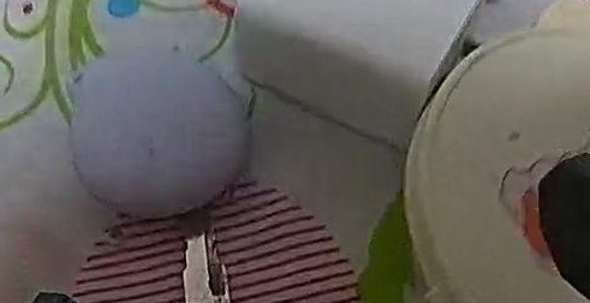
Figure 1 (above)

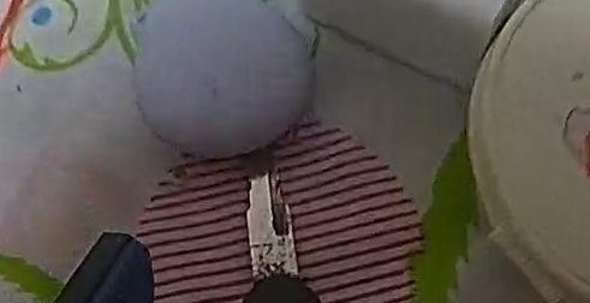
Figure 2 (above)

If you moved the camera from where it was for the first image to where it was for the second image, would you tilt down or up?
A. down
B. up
A
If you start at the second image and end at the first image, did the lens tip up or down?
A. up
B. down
A
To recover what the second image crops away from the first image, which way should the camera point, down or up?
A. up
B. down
A
